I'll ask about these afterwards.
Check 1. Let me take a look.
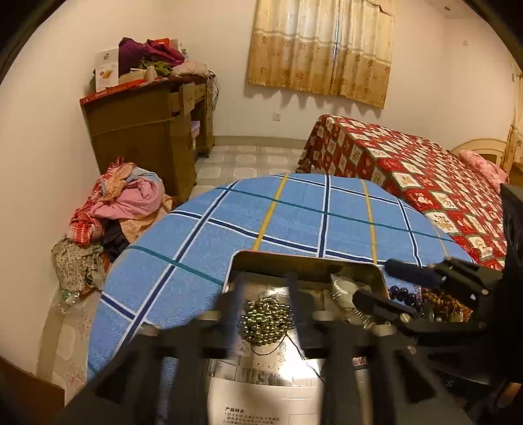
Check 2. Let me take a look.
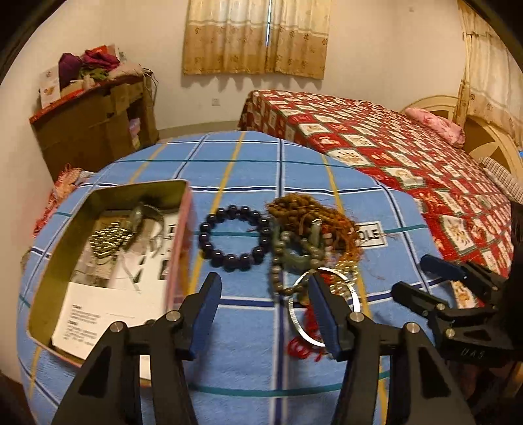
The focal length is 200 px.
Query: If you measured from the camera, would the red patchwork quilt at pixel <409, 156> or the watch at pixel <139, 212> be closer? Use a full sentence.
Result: Comparing how far the red patchwork quilt at pixel <409, 156> and the watch at pixel <139, 212> are from the camera, the nearer is the watch.
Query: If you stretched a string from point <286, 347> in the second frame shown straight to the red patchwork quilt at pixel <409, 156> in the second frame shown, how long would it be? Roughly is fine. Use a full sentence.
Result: Measured point to point, point <286, 347> in the second frame shown and the red patchwork quilt at pixel <409, 156> in the second frame shown are 0.61 meters apart.
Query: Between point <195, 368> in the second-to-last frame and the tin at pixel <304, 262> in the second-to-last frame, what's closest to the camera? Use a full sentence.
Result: Of point <195, 368> in the second-to-last frame and the tin at pixel <304, 262> in the second-to-last frame, the lower depth value goes to point <195, 368> in the second-to-last frame.
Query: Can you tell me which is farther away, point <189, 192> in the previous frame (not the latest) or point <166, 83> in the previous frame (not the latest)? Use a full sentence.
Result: Between point <189, 192> in the previous frame (not the latest) and point <166, 83> in the previous frame (not the latest), the greater distance from the camera belongs to point <189, 192> in the previous frame (not the latest).
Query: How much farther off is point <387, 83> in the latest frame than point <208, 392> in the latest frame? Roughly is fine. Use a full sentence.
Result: Depth-wise, point <387, 83> in the latest frame exceeds point <208, 392> in the latest frame by 1.63 meters.
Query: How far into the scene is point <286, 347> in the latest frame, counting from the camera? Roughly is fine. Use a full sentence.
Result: The camera is separated from point <286, 347> in the latest frame by 0.13 meters.
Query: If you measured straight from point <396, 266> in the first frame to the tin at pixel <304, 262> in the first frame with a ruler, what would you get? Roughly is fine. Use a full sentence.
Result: Measured in 3D, the distance from point <396, 266> in the first frame to the tin at pixel <304, 262> in the first frame is 0.09 meters.
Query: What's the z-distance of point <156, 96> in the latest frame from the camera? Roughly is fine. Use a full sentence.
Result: The depth of point <156, 96> in the latest frame is 1.53 meters.
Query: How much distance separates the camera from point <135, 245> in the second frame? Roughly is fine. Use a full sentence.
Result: In camera coordinates, point <135, 245> in the second frame has a depth of 0.19 meters.
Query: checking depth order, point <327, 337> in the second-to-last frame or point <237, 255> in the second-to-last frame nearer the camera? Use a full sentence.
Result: Of point <327, 337> in the second-to-last frame and point <237, 255> in the second-to-last frame, the one in front from the camera's view is point <327, 337> in the second-to-last frame.
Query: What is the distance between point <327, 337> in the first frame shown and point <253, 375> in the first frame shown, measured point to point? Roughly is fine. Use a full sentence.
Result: Between point <327, 337> in the first frame shown and point <253, 375> in the first frame shown, the distance is 0.11 meters.
